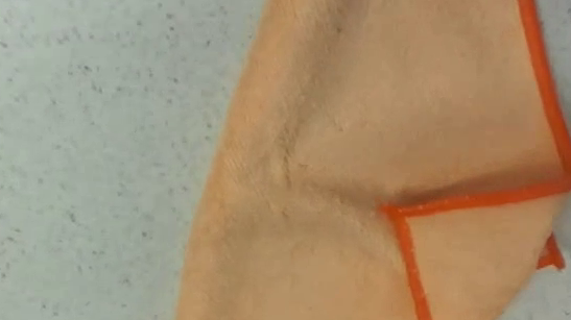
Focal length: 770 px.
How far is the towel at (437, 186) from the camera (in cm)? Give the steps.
True size ~ 15.8 cm
Edges: (218, 147), (559, 208)
Size in pixels = sqrt((559 - 218)**2 + (208 - 147)**2) = 346 px
Depth = focal length * true size / size in pixels = 770 * 15.8 / 346 = 35.2 cm
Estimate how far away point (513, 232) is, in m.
0.35
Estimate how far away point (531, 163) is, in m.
0.33
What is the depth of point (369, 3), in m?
0.29
